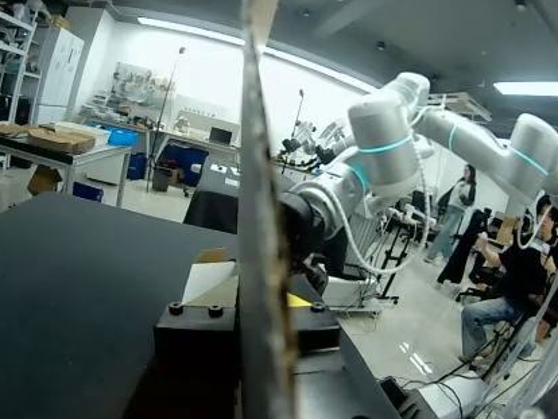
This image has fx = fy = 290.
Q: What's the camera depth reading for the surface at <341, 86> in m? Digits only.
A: 4.84
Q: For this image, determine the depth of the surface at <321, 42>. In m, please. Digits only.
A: 4.05
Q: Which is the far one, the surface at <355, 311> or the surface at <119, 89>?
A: surface at <119, 89>
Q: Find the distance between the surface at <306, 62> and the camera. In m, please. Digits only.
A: 4.29
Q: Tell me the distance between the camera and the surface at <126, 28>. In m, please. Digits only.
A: 3.54
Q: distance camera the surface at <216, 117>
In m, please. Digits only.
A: 4.46
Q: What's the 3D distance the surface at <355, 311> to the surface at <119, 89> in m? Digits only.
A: 4.56
